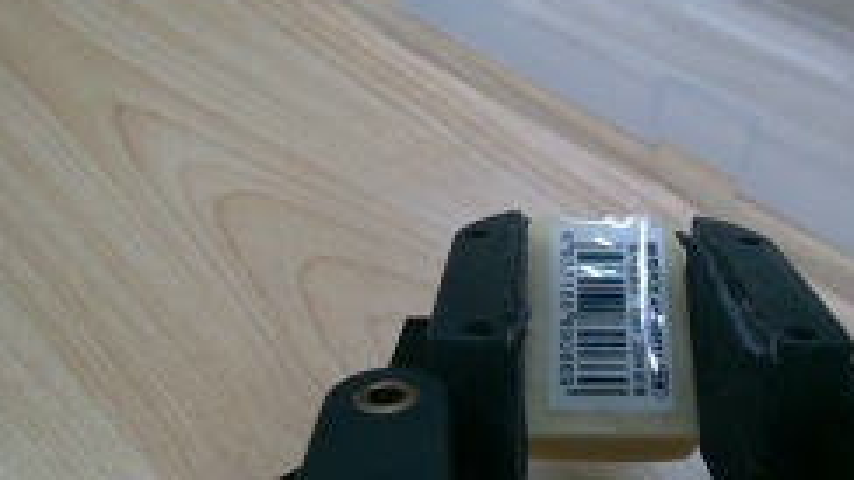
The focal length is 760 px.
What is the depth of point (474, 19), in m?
0.190
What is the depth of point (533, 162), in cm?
17.6
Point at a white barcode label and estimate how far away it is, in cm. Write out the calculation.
Location: (610, 317)
Opposite edges: (551, 319), (666, 314)
Size in the image = √((666 − 551)² + (319 − 314)²) = 115 px
Actual size ≈ 1.5 cm
Depth = focal length × actual size ÷ size in the image = 760 × 1.5 ÷ 115 = 9.9 cm
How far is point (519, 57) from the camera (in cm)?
18.8
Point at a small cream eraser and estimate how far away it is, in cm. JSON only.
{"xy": [610, 376], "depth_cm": 9.4}
